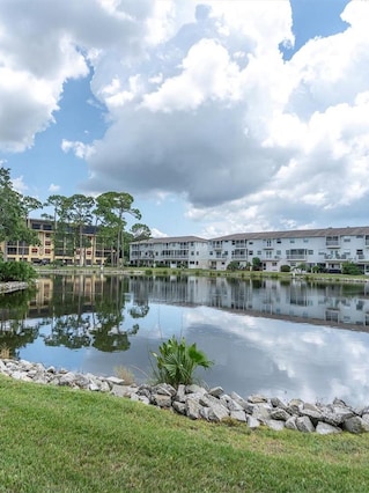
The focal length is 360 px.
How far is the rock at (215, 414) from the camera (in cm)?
475.8
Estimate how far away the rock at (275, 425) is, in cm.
466.0
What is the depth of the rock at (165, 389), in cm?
569.1
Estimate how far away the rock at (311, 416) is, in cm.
504.5
